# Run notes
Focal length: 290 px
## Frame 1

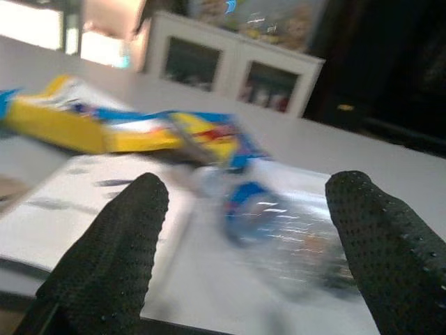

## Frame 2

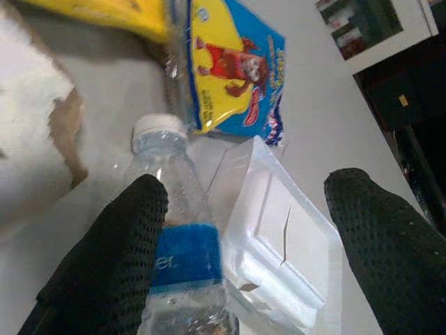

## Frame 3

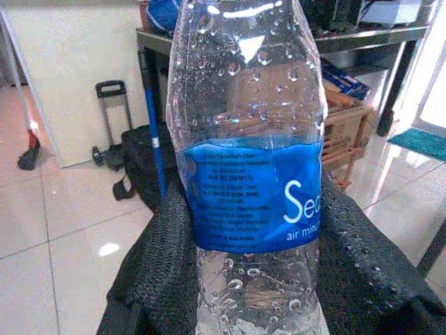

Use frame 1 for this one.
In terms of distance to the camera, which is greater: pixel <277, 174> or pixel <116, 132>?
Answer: Pixel <277, 174>
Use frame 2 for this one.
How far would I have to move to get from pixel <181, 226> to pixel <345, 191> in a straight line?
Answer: About 0.068 m
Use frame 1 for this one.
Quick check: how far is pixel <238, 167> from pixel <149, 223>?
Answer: About 0.258 m
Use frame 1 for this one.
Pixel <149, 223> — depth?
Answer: About 0.084 m
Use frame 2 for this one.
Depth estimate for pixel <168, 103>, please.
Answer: About 0.182 m
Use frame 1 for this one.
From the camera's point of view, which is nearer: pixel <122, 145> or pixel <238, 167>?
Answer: Pixel <122, 145>
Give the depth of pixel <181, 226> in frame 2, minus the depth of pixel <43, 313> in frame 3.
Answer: -0.734 m
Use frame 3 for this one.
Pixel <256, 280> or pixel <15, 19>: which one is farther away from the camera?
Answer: Pixel <15, 19>
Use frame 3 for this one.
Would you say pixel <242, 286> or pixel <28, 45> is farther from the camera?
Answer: Pixel <28, 45>
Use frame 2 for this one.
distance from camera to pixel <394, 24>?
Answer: About 0.886 m
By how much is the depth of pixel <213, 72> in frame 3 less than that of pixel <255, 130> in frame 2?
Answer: 0.141 m
